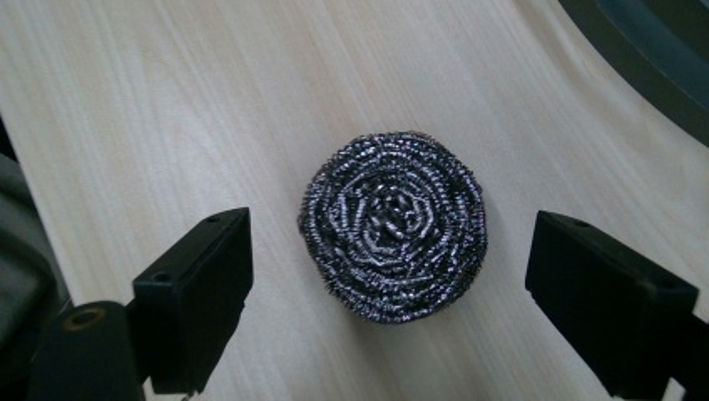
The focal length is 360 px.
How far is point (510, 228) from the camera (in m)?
0.14
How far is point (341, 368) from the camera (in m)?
0.14
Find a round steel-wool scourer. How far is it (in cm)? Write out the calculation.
Pixel: (392, 218)
Edges: (356, 138), (437, 309)
Span in pixels = sqrt((437 - 356)^2 + (309 - 138)^2) = 189 px
True span ≈ 5.7 cm
Distance from the camera = focal length * true span / span in pixels = 360 * 5.7 / 189 = 10.9 cm
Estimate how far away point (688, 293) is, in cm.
6.0
